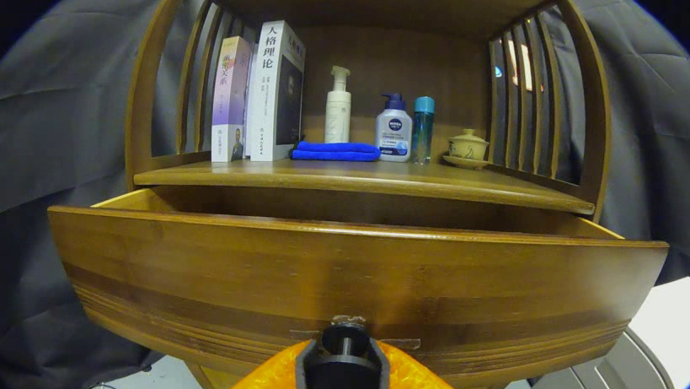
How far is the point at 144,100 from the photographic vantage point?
0.254 m

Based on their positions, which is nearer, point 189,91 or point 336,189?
point 336,189

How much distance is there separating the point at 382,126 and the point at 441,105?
0.633ft

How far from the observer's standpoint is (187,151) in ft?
1.287

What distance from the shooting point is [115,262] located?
152mm

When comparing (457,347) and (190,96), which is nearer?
(457,347)

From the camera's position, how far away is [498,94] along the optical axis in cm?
48.0

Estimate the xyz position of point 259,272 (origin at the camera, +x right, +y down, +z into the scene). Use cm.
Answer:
(-4.7, 4.7, 13.9)

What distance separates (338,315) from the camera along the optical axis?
139 millimetres

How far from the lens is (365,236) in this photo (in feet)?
0.423

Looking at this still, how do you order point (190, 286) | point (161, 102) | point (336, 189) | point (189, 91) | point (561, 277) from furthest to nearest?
point (161, 102) > point (189, 91) > point (336, 189) > point (190, 286) > point (561, 277)

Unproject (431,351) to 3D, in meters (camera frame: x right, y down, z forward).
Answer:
(0.055, 0.111, 0.140)

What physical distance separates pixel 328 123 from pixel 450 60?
13.35 inches

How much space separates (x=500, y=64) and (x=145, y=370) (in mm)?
1454

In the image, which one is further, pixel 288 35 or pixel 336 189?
pixel 288 35

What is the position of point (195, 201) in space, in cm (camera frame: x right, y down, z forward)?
(-20.6, 0.4, 34.2)

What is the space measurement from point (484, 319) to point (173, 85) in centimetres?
104.0

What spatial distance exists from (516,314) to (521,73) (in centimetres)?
45.8

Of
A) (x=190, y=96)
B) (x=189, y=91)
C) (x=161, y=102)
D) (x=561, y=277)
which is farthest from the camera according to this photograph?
(x=161, y=102)

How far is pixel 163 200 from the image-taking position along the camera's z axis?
0.291 metres

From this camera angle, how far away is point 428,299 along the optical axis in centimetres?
13.3

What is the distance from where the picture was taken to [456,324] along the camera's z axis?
0.443 feet

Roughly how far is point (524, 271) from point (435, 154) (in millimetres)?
475
